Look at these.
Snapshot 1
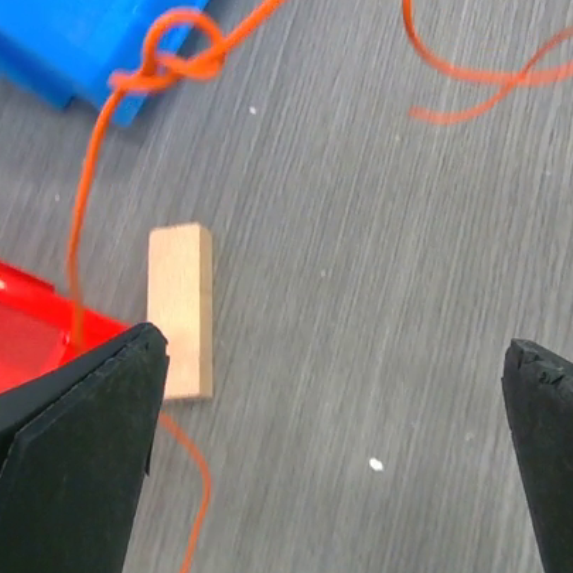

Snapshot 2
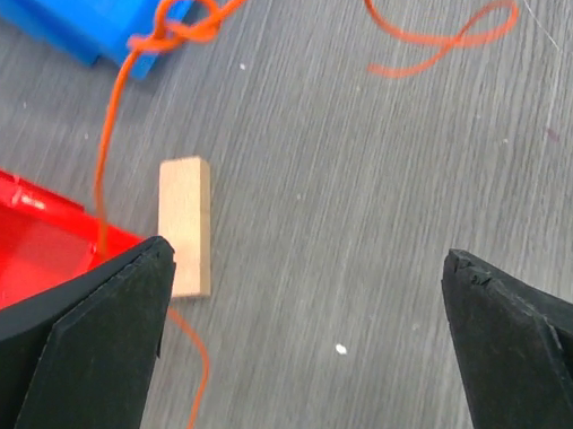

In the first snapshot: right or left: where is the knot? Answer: left
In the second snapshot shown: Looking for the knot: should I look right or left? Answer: left
